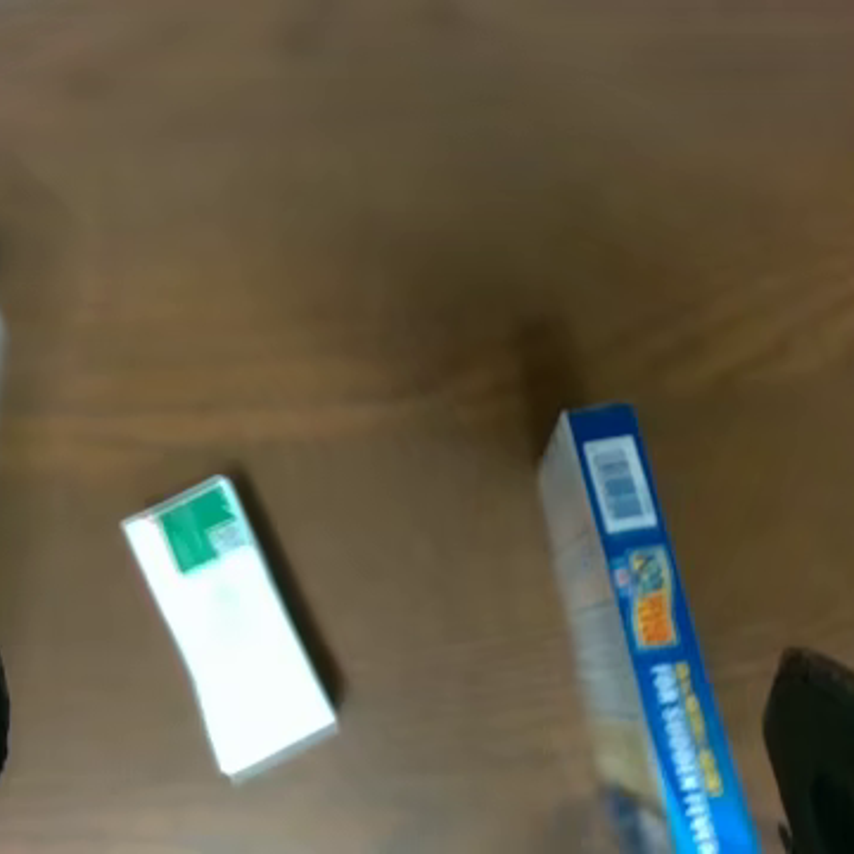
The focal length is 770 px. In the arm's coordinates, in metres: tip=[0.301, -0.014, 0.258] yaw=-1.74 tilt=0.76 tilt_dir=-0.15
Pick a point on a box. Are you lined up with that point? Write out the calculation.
Box: pixel (672, 795)
Spot straight below the gripper: (399, 692)
Offset right in the image ≈ 0.088 m
Offset up in the image ≈ -0.031 m
Image right, in the arm's axes = (cos(yaw), sin(yaw)) = (cos(-1.74), sin(-1.74)) = (-0.168, -0.986)
Image up, in the arm's axes = (-sin(yaw), cos(yaw)) = (0.986, -0.168)
Move = offset right × image right + offset up × image up = 0.088 × (-0.168, -0.986) + (-0.031) × (0.986, -0.168) = (-0.045, -0.082) m
Target = tip + move = (0.301, -0.014) + (-0.045, -0.082) = (0.256, -0.096) m
Distance to move = √((-0.045)² + (-0.082)²) = 0.094 m
Lined up (within 0.02 m)? 0.094 ≥ 0.02, so no
